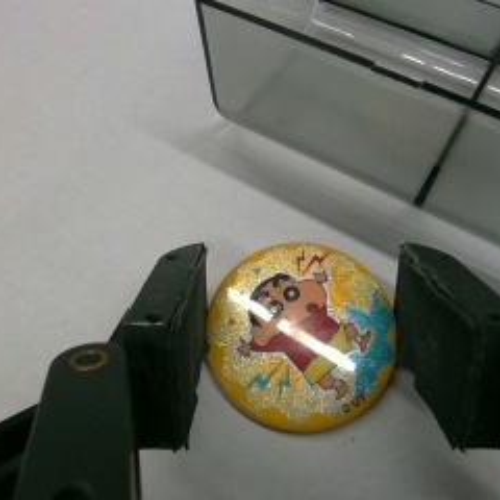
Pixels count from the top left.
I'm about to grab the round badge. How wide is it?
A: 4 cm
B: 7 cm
A
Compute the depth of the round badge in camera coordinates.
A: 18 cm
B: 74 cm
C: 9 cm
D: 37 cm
C
